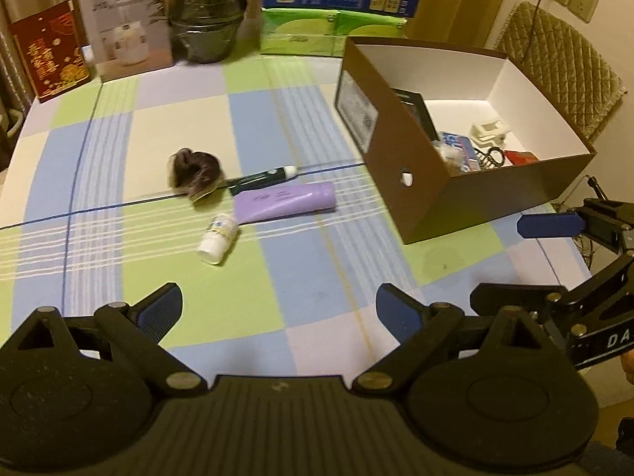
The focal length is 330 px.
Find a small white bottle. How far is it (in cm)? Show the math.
Position in the image: (218, 238)
Edge pixels: (204, 260), (233, 215)
Size in pixels = sqrt((233 - 204)^2 + (260 - 215)^2) = 54 px
Actual size: about 5.2 cm
Depth = focal length * actual size / size in pixels = 330 * 5.2 / 54 = 31.8 cm
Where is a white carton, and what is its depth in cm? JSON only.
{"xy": [129, 16], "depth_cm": 40.4}
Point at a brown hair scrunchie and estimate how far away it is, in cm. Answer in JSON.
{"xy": [194, 172], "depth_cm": 35.1}
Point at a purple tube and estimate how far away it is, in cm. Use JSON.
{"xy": [286, 202], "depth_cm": 34.7}
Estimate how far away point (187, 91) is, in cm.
47.1
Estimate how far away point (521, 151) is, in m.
0.454
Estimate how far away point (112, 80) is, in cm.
48.5
